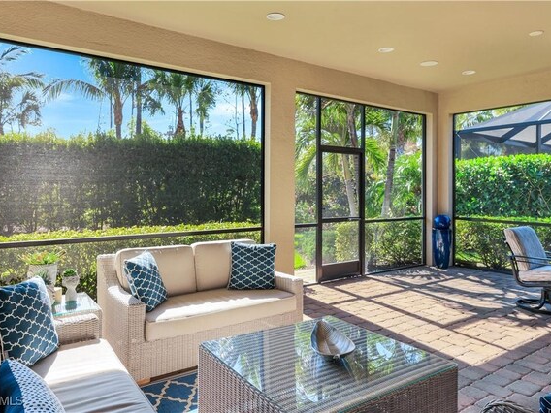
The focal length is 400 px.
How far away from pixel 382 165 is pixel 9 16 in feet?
18.2

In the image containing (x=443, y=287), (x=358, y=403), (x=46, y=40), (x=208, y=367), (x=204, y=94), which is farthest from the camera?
(x=443, y=287)

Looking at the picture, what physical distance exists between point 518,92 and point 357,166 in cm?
282

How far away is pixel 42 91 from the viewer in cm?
387

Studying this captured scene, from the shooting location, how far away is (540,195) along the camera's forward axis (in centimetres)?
649

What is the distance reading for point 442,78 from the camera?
21.7 ft

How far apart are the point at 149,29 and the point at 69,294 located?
2.97 m

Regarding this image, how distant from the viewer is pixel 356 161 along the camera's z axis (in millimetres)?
6707

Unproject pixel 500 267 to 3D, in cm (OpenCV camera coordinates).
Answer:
(386, 104, 697)

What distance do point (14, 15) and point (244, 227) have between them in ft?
10.8

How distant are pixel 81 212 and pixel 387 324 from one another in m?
3.42

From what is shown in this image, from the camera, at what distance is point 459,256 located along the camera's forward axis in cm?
759

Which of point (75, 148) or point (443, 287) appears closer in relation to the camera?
point (75, 148)

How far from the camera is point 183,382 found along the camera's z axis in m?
3.01

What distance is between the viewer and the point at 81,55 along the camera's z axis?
4109 millimetres

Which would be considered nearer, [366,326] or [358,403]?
[358,403]

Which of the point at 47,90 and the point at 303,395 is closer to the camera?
the point at 303,395

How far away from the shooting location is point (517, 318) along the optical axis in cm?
455

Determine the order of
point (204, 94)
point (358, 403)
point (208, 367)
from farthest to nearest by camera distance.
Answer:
point (204, 94), point (208, 367), point (358, 403)

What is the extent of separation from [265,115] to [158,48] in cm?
161

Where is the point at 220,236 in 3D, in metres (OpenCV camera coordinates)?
(-0.70, 0.38, 5.11)

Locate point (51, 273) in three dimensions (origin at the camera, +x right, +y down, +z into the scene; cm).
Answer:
(-173, 52, 307)

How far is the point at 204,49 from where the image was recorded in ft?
15.7
